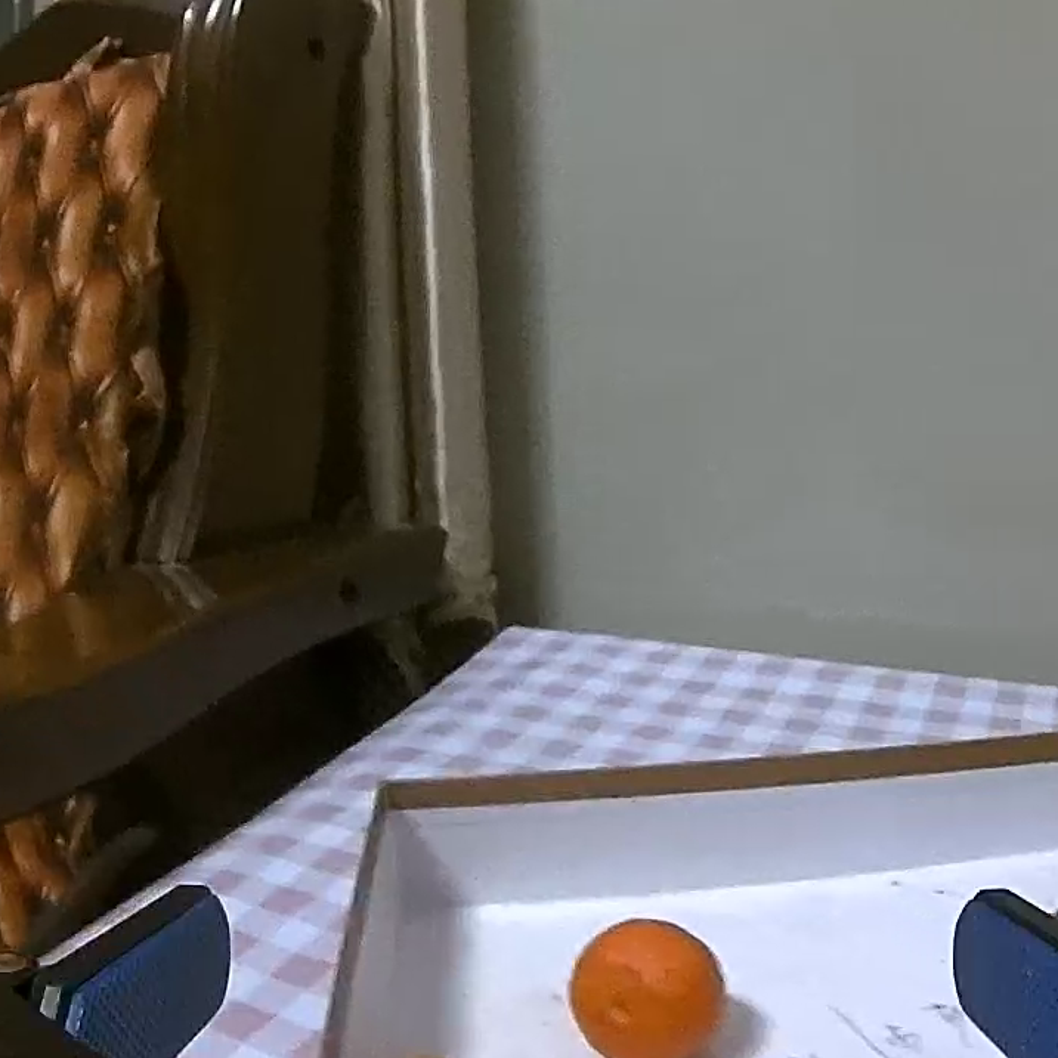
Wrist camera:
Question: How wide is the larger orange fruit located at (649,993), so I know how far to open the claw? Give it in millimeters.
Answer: 38 mm

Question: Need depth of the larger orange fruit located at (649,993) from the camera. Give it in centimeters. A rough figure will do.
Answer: 25 cm

